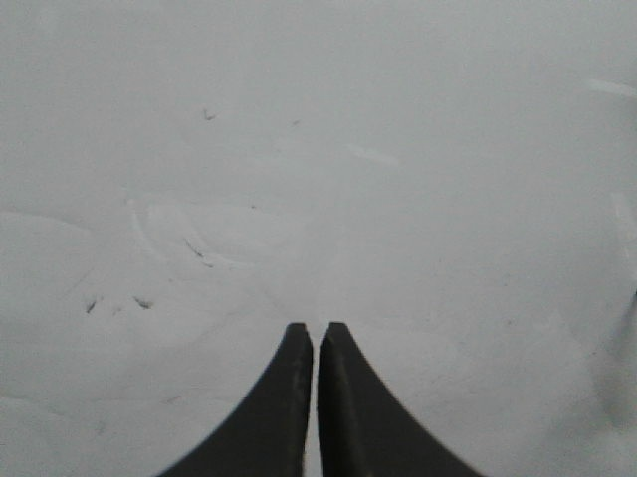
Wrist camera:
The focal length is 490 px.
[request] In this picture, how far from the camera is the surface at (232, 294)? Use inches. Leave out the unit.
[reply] 7.3
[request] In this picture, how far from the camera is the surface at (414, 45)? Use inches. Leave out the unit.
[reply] 7.0
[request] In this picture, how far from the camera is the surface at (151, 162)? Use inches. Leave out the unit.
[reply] 6.3
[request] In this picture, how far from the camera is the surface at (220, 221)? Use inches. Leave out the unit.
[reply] 6.8
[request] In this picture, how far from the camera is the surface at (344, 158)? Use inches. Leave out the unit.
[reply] 7.0
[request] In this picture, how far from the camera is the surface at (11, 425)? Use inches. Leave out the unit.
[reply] 6.6
